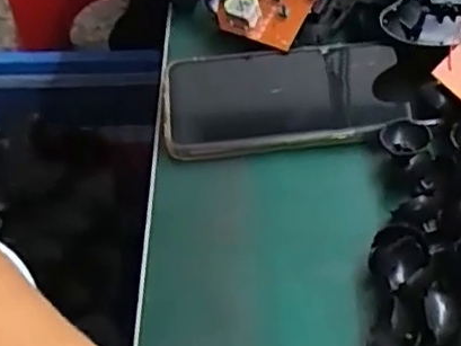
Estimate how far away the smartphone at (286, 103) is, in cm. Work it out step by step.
Opposite edges: (162, 129), (407, 103)
Physical size across the view ≈ 14.8 cm
Apparent size = √((407 - 162)² + (129 - 103)²) = 246 px
Focal length ≈ 700 px
Distance = focal length × physical size / apparent size = 700 × 14.8 / 246 = 42.1 cm
